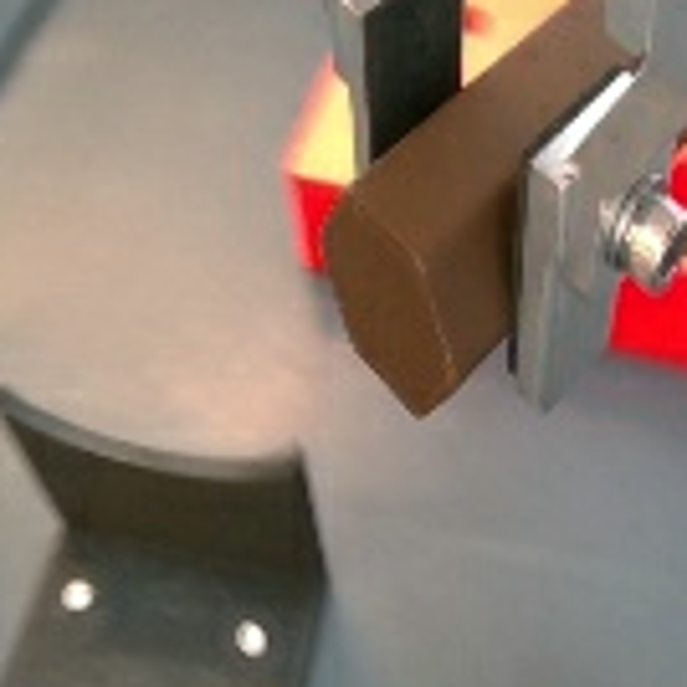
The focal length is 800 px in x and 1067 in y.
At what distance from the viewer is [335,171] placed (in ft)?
1.275

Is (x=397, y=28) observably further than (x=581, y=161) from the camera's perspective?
Yes

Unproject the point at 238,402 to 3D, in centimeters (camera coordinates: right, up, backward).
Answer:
(-4.9, -2.2, -39.1)

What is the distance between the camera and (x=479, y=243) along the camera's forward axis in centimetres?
12.2

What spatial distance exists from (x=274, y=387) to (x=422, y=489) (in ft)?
0.279

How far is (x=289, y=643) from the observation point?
1.044ft

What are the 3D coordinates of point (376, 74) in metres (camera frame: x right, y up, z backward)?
(0.006, 0.033, -0.133)

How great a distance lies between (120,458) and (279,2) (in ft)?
1.040

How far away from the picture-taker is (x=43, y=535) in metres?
0.367

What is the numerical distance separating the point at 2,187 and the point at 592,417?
13.59 inches

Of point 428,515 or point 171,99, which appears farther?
point 171,99

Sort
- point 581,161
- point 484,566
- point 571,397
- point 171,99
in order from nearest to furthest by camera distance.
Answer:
point 581,161, point 484,566, point 571,397, point 171,99

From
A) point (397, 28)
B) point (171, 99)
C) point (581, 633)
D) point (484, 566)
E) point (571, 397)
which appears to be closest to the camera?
point (397, 28)

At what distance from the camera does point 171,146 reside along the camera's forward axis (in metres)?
0.490

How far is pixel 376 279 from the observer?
128 millimetres

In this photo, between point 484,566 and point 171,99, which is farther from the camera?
point 171,99

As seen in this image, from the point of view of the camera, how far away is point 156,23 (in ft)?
1.818

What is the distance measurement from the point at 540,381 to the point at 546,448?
23.8 centimetres

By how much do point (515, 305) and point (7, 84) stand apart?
486mm

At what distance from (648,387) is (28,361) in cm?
30.5

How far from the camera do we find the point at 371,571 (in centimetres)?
33.7

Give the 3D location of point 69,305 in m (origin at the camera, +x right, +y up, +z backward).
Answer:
(-0.140, 0.014, -0.436)

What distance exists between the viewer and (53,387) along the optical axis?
1.341 feet
